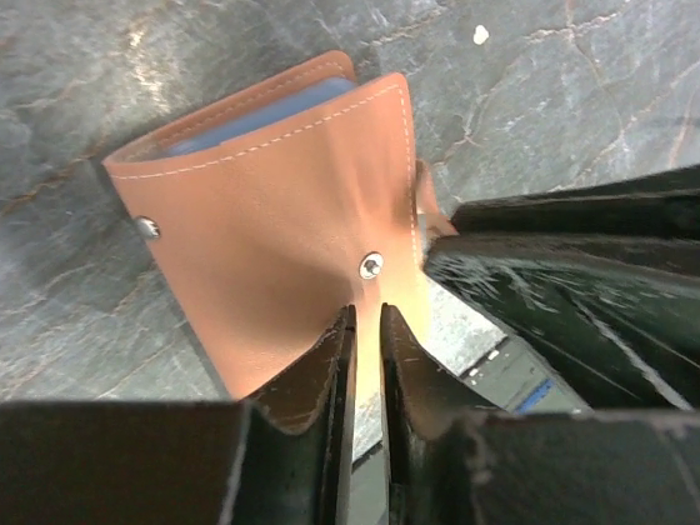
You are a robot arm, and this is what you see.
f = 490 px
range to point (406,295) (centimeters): 15.9
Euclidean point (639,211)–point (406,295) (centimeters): 7.2
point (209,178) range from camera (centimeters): 11.3
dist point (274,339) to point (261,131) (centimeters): 5.9
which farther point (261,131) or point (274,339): point (274,339)
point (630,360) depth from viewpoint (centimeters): 11.1
